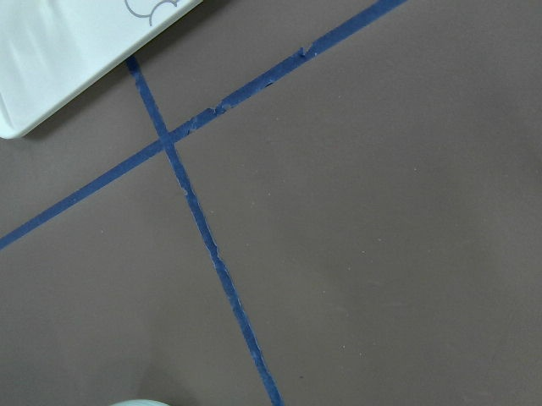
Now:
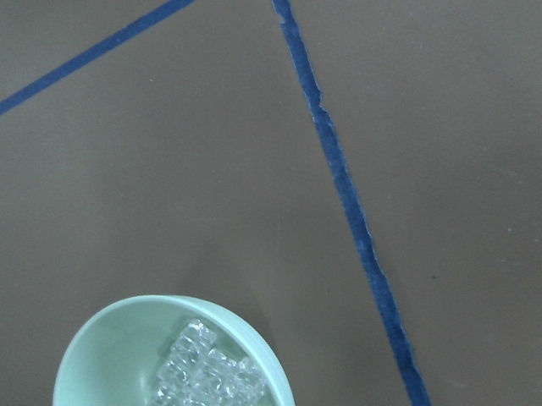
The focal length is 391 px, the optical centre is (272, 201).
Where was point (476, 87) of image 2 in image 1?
[314, 249]
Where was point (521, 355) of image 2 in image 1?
out of view
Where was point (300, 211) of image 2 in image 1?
[213, 330]
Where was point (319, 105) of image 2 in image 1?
[217, 256]
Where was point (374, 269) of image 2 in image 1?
[264, 371]
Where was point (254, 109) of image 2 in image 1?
[175, 256]
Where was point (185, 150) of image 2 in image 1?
[132, 284]
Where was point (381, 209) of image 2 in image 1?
[264, 330]
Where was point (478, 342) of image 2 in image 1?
out of view
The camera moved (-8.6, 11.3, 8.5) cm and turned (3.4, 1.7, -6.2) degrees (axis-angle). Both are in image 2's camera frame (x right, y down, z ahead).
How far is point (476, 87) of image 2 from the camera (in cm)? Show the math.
Same point in image 1: (314, 249)
Lens distortion: small
Without the rotation = (314, 249) rotated by (-3.4, -1.7, 6.2) degrees = (296, 276)
Disparity in y = 276 − 87 = 189 px
Pixels from centre = 276 − 201 = 75 px
Depth = (focal length × move down − pixels from centre × move ahead) / disparity = (391 × 11.3 − 75 × 8.5) / 189 = (4418.3 − 637.5) / 189 = 3780.8 / 189 = 20.0 cm
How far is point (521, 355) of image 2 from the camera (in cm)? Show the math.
Same point in image 1: out of view, so can't triangulate
Estimated depth ≈ 19.1 cm
